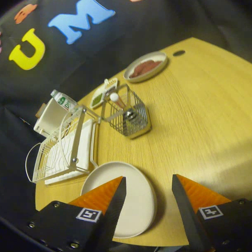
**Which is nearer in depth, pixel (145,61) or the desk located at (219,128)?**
desk located at (219,128)

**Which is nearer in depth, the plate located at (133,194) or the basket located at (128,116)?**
plate

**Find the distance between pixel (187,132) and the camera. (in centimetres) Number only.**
24.5

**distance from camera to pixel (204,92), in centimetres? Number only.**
26.8

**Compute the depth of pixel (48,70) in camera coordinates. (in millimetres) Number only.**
727

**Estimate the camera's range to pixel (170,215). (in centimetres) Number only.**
16.8

